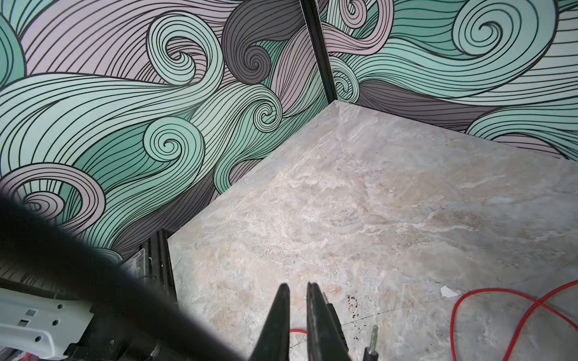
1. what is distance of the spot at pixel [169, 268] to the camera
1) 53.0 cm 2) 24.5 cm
1
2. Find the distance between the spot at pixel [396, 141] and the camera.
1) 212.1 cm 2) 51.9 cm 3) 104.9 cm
2
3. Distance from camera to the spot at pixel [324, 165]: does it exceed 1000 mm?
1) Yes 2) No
2
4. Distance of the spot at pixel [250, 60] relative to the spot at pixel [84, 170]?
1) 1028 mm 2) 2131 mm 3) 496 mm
3
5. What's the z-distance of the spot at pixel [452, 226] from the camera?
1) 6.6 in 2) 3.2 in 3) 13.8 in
3
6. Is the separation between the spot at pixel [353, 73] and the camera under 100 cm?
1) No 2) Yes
2
